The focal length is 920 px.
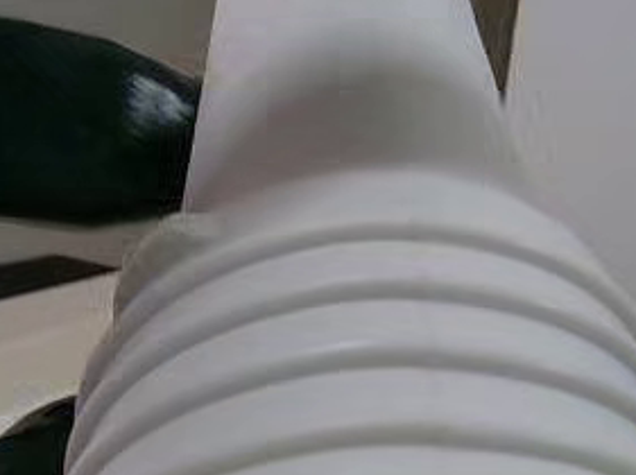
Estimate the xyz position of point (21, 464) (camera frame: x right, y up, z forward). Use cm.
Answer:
(-2.3, -1.7, 6.8)

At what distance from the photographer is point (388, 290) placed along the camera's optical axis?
0.192ft

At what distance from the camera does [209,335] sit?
0.059m

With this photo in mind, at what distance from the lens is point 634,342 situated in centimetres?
6.3

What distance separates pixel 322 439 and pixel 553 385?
0.049 ft

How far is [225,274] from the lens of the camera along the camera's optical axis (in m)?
0.062

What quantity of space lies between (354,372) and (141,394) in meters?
0.014

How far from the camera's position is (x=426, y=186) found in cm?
6.7

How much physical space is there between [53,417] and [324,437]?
3.2cm

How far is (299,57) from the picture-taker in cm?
9.0

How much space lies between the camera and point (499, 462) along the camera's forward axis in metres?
0.053

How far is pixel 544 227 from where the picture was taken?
0.066 m

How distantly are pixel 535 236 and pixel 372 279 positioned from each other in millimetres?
13

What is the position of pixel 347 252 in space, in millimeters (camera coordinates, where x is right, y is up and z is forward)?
(2, -1, 61)

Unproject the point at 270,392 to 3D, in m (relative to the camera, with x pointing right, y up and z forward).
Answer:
(-0.003, -0.009, 0.055)

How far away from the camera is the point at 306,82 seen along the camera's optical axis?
0.281 ft

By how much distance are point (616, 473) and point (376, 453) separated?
0.050ft

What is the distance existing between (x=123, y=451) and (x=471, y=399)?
0.022m
